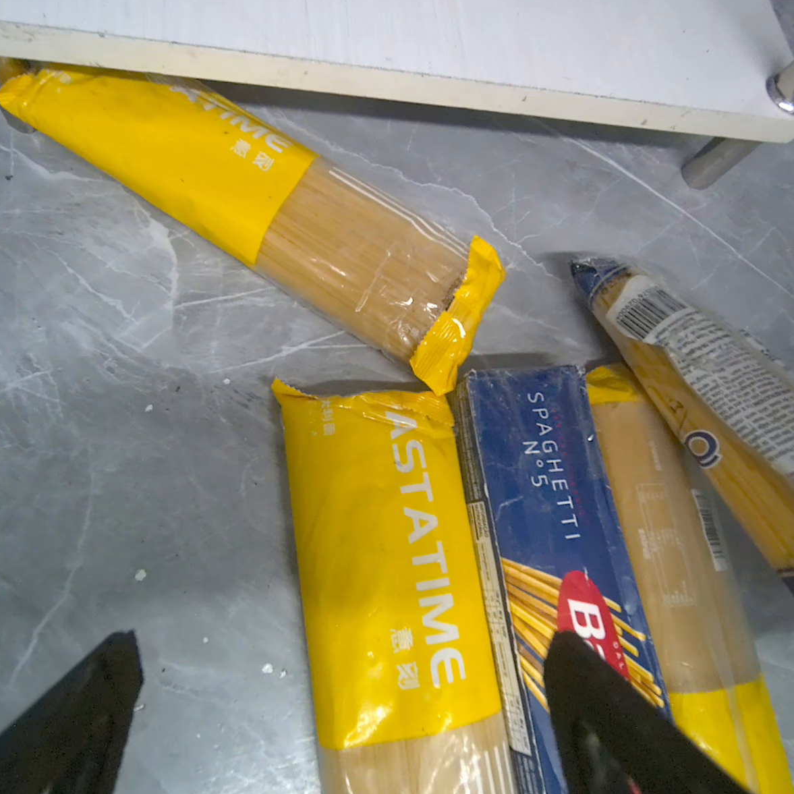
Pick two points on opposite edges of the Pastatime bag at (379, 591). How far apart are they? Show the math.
Physical span ≈ 8.1 cm
Opposite edges: (302, 601), (480, 579)
Span in pixels = √((480 - 302)² + (601 - 579)²) = 179 px
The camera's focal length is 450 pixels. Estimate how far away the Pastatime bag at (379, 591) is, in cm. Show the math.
Depth = focal length × physical span / span in pixels = 450 × 8.1 / 179 = 20.4 cm
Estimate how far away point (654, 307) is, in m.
0.247
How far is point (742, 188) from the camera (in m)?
0.353
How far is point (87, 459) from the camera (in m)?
0.215
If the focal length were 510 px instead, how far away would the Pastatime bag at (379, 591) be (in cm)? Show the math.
Depth = focal length × physical span / span in pixels = 510 × 8.1 / 179 = 23.1 cm
